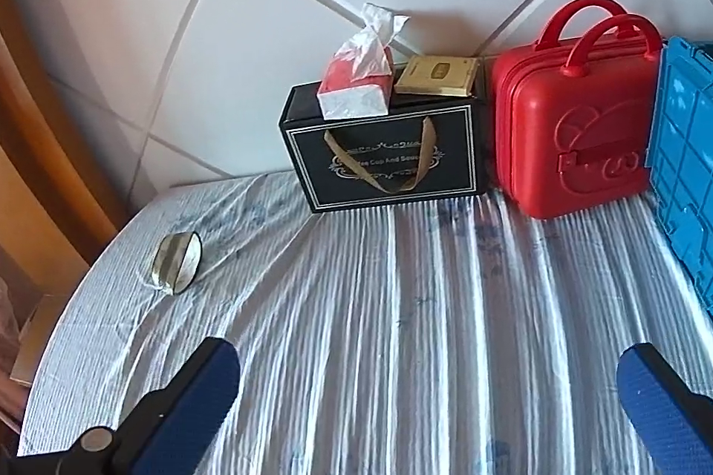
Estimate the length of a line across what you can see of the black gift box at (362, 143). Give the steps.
Real size: about 27.7 cm
Endpoints: (287, 151), (477, 133)
Apparent size = sqrt((477 - 287)^2 + (151 - 133)^2) = 191 px
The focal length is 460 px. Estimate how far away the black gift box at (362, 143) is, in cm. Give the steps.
Depth = focal length * real size / apparent size = 460 * 27.7 / 191 = 66.7 cm
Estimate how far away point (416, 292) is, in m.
0.609
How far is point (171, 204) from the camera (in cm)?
81.4
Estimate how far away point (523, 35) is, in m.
0.661
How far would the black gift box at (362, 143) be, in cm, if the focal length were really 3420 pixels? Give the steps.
Depth = focal length * real size / apparent size = 3420 * 27.7 / 191 = 496.0 cm
